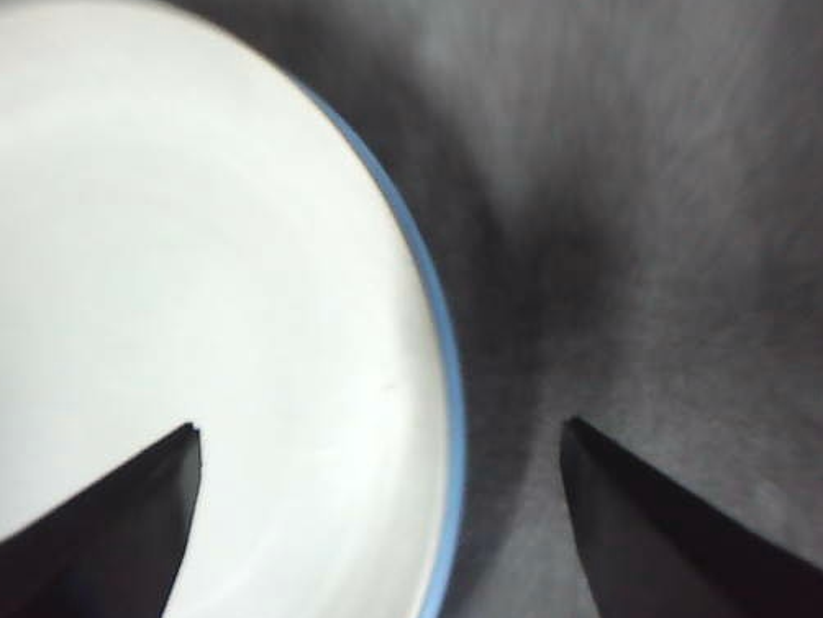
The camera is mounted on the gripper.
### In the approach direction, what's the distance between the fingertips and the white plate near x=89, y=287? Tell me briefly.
Something like 9.0 cm.

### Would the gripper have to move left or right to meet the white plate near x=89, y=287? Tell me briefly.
Confirmed: left.

